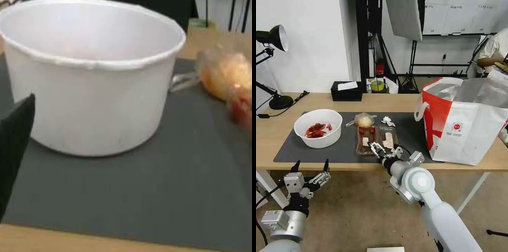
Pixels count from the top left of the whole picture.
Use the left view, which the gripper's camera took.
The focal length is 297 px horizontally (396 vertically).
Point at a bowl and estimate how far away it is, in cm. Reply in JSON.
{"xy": [91, 73], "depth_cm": 26.6}
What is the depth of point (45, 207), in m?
0.261
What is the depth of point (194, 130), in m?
0.386
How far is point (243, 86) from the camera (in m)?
0.444
